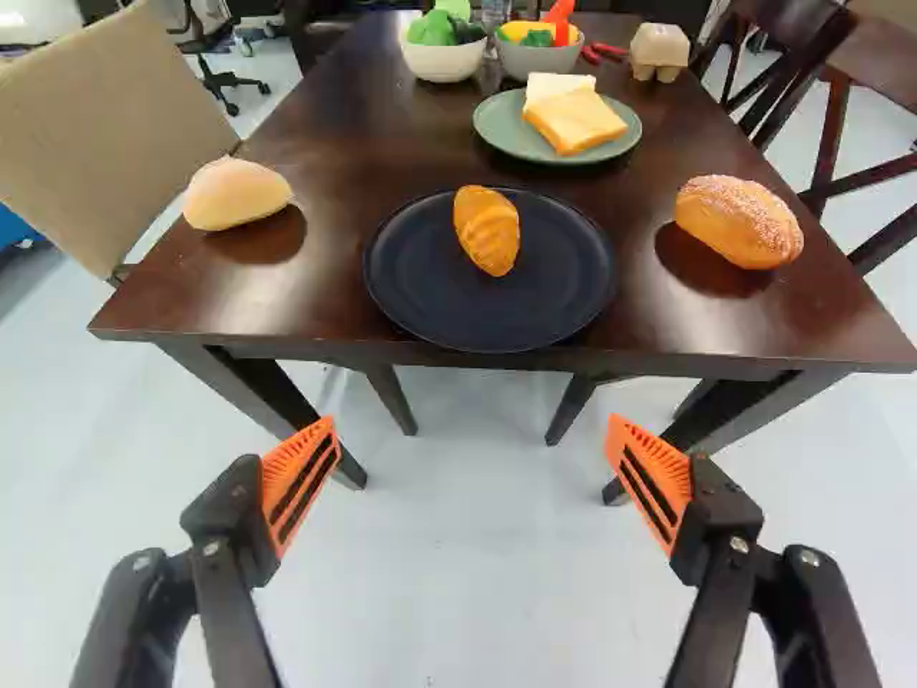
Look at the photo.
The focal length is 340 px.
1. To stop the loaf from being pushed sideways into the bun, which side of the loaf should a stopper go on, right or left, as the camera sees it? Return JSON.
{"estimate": "right"}
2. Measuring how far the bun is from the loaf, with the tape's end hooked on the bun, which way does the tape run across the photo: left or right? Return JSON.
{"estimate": "left"}
